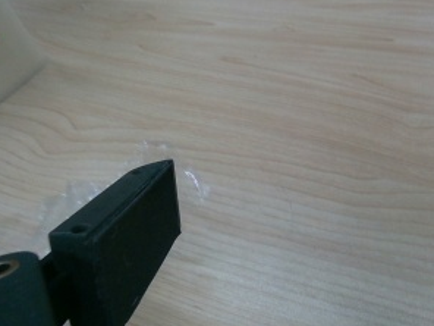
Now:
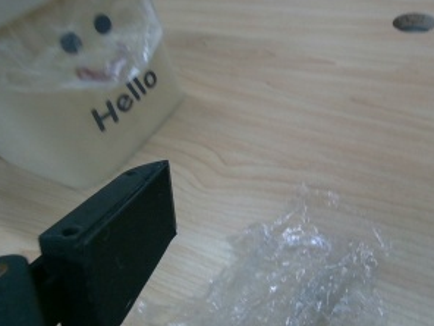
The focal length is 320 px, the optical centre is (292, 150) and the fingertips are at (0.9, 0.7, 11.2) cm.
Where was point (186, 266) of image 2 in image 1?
[7, 238]
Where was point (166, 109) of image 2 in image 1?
[18, 75]
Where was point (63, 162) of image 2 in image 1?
out of view
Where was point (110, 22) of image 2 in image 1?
out of view
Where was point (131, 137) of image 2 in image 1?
out of view
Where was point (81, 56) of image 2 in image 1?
out of view
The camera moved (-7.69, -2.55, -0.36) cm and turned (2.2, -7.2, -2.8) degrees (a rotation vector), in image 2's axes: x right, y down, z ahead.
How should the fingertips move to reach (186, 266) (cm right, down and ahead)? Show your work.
Match in image 1: (7, 238)
Lens distortion: small
Corrected for the turn = (7, 238) rotated by (-2.2, 7.2, 2.8) degrees = (66, 230)
Parallax in x = 66 - 186 = -120 px
Pixels from centre = 66 - 292 = -226 px
Depth = (focal length · move right - pixels from centre · move ahead) / parallax = (320 · (-7.69) - (-226) · (-0.36)) / (-120) = (-2460.8 - 81.36) / (-120) = -2542.16 / (-120) = 21.2 cm
Right of the camera = (x - centre x) · depth / focal length = (186 - 292) · 21.2 / 320 = -7.0 cm
Down from the camera = (y - centre y) · depth / focal length = (266 - 150) · 21.2 / 320 = 7.7 cm
From the fingertips = (right, down, depth) - fingertips = (-7.0, 7.7, 21.2) - (0.9, 0.7, 11.2) = (-7.9, 7.0, 10.0) cm
Would the fingertips close on that exact spot? no
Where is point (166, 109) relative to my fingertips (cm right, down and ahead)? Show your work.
Match in image 1: (18, 75)
Lens distortion: small
Corrected for the turn = (18, 75) rotated by (-2.2, 7.2, 2.8) degrees = (86, 83)
Parallax in x = 86 - 166 = -80 px
Pixels from centre = 86 - 292 = -206 px
Depth = (focal length · move right - pixels from centre · move ahead) / parallax = (320 · (-7.69) - (-206) · (-0.36)) / (-80) = (-2460.8 - 74.16) / (-80) = -2534.96 / (-80) = 31.7 cm
Right of the camera = (x - centre x) · depth / focal length = (166 - 292) · 31.7 / 320 = -12.5 cm
Down from the camera = (y - centre y) · depth / focal length = (109 - 150) · 31.7 / 320 = -4.1 cm
From the fingertips = (right, down, depth) - fingertips = (-12.5, -4.1, 31.7) - (0.9, 0.7, 11.2) = (-13.4, -4.8, 20.5) cm
Would the fingertips close on that exact spot? no
